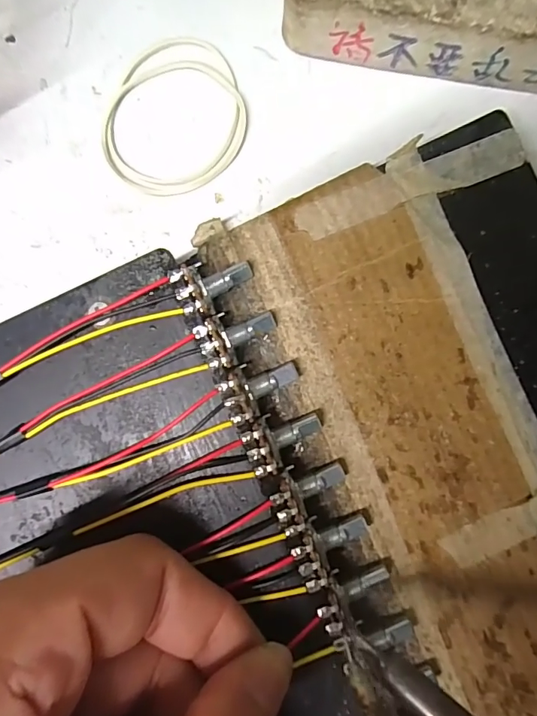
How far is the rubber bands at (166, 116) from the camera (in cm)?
14.7
